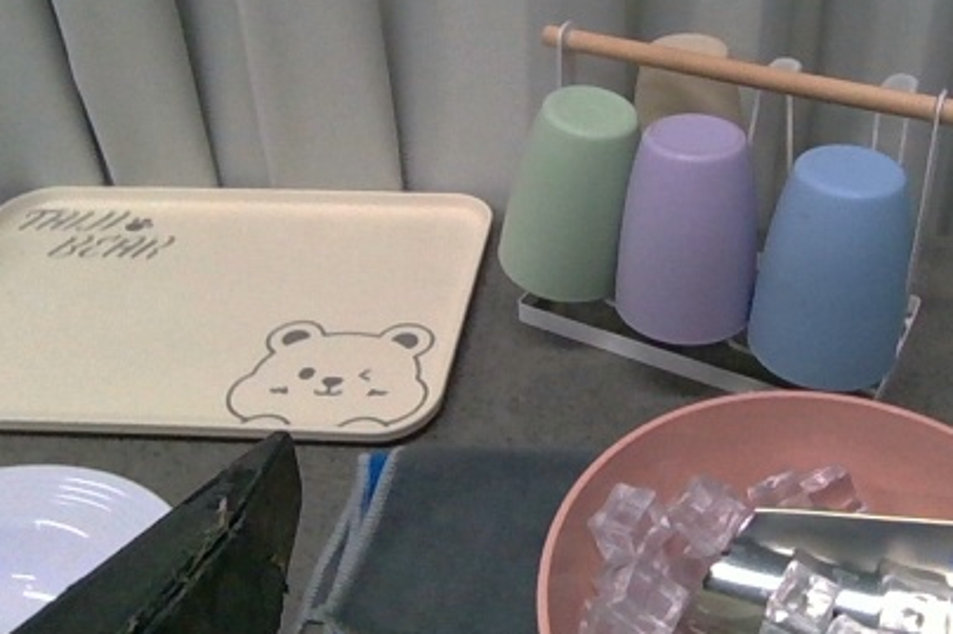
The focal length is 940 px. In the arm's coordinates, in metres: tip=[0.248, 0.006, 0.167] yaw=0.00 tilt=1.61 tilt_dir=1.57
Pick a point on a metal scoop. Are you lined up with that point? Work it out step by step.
Metal scoop: at (942, 613)
Where the gripper would land if it went straight down: below the picture
Offset right in the picture ≈ 0.105 m
Offset up in the picture ≈ 0.141 m
Picture right, in the arm's axes = (cos(yaw), sin(yaw)) = (cos(0.00), sin(0.00)) = (1.000, 0.000)
Picture up, in the arm's axes = (-sin(yaw), cos(yaw)) = (0.000, 1.000)
Move = offset right · picture right + offset up · picture up = 0.105 · (1.000, 0.000) + 0.141 · (0.000, 1.000) = (0.105, 0.141) m
Goal = tip + move = (0.248, 0.006) + (0.105, 0.141) = (0.353, 0.147) m
Length of the move = √(0.105² + 0.141²) = 0.176 m
Lined up (within 0.02 m)? 0.176 ≥ 0.02, so no
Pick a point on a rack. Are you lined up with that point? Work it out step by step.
Rack: at (753, 76)
Where the gripper would land if it went straight down: below the picture
Offset right in the picture ≈ 0.080 m
Offset up in the picture ≈ 0.423 m
Picture right, in the arm's axes = (cos(yaw), sin(yaw)) = (cos(0.00), sin(0.00)) = (1.000, 0.000)
Picture up, in the arm's axes = (-sin(yaw), cos(yaw)) = (0.000, 1.000)
Move = offset right · picture right + offset up · picture up = 0.080 · (1.000, 0.000) + 0.423 · (0.000, 1.000) = (0.080, 0.423) m
Goal = tip + move = (0.248, 0.006) + (0.080, 0.423) = (0.328, 0.429) m
Length of the move = √(0.080² + 0.423²) = 0.430 m
Lined up (within 0.02 m)? 0.430 ≥ 0.02, so no
